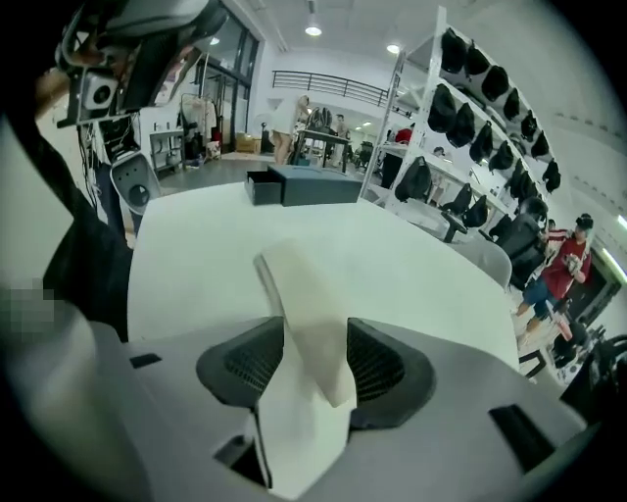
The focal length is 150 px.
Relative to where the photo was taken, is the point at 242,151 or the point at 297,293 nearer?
the point at 297,293

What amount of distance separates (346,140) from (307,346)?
1.950 m

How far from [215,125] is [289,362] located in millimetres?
4408

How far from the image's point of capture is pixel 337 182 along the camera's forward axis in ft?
1.220

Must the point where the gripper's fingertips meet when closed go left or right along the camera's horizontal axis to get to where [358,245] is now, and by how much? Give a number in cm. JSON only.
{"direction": "right", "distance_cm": 8.8}

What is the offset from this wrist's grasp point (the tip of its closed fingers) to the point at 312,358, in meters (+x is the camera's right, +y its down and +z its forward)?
(0.004, 0.050, 0.011)

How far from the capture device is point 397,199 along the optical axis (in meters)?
0.781

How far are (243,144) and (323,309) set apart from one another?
19.375 ft

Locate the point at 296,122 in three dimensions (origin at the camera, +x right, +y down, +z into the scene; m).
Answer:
(-0.271, -1.817, 1.775)

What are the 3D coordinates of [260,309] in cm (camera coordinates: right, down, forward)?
(-5.9, 6.7, 14.7)

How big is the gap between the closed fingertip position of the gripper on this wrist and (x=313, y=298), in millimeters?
63

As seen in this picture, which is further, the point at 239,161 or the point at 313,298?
the point at 239,161

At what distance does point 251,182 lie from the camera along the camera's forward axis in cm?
29.2

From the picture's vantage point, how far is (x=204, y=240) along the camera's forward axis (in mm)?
205

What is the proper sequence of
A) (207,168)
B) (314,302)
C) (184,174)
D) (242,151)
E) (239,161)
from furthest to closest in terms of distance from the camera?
(242,151) → (239,161) → (207,168) → (184,174) → (314,302)

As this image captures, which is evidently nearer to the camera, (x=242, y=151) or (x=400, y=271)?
(x=400, y=271)

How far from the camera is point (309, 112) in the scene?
5.483ft

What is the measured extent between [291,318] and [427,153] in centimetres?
97.4

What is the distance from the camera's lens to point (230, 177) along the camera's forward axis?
6.824ft

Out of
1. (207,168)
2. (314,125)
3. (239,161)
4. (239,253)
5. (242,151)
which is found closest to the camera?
(239,253)

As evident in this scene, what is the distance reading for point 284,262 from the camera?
202mm

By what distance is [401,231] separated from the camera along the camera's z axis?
1.195 feet

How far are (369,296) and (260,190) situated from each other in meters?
0.289

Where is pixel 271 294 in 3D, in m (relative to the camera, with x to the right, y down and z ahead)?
(-0.050, 0.056, 0.165)

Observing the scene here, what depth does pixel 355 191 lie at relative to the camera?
424mm

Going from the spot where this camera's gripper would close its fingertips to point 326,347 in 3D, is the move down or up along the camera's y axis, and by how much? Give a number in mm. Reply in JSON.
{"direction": "down", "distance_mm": 46}

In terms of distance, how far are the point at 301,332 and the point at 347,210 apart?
1.092 feet
